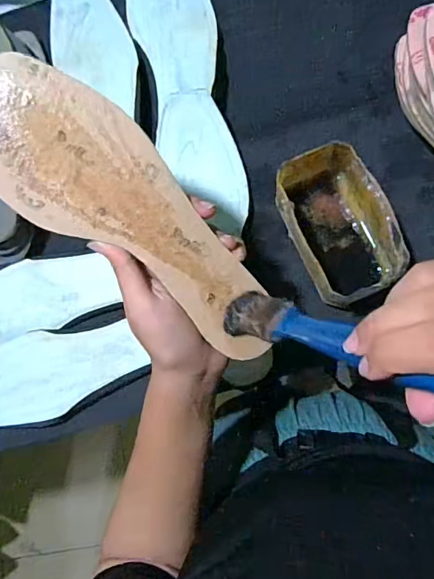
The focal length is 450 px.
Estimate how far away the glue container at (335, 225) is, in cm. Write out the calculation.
Edges: (305, 152), (375, 293)
Real size ~ 13.8 cm
Apparent size = sqrt((375 - 305)**2 + (293 - 152)**2) = 157 px
Depth = focal length * real size / apparent size = 450 * 13.8 / 157 = 39.6 cm
